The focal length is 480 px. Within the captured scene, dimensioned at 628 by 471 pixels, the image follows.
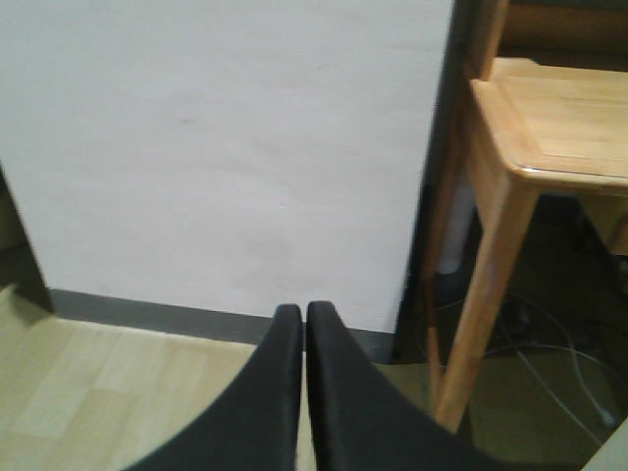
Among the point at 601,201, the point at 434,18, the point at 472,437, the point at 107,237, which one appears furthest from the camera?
the point at 472,437

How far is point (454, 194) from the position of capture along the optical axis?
111.2 cm

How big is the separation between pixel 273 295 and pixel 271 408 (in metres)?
0.95

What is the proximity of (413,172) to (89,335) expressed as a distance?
3.237 feet

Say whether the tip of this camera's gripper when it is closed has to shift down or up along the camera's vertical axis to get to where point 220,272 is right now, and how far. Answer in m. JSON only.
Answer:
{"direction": "down", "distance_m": 0.088}

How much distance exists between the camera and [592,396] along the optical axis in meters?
1.21

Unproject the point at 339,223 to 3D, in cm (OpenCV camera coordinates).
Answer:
(6.5, 1.6, 88.9)

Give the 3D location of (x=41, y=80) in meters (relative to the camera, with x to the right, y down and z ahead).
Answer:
(-0.499, -0.255, 0.934)

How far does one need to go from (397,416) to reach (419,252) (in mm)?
996

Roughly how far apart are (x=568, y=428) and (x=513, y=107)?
0.84m

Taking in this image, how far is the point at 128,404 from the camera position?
1.13 m

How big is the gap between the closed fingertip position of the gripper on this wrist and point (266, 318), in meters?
0.94

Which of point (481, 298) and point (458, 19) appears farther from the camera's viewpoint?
point (458, 19)

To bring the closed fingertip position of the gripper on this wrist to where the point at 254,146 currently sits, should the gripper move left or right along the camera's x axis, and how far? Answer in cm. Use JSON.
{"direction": "left", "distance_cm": 8.3}

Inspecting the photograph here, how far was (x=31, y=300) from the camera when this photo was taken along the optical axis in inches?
55.14

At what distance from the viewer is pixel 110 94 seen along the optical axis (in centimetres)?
81.9

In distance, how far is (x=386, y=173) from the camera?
80.1cm

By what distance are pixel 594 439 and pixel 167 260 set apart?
103.6 cm

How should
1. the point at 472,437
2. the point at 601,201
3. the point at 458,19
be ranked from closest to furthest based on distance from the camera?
the point at 601,201 → the point at 458,19 → the point at 472,437

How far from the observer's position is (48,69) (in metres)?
0.92

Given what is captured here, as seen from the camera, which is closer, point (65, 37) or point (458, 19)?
point (65, 37)

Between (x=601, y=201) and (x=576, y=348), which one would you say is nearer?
(x=601, y=201)

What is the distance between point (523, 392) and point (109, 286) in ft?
3.33

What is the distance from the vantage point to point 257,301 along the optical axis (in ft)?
3.35

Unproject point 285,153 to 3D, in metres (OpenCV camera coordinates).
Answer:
(-0.031, -0.102, 0.814)

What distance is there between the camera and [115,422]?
43.18 inches

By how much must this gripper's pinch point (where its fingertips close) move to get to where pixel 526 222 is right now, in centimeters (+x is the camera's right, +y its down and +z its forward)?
(28.1, -2.0, 49.6)
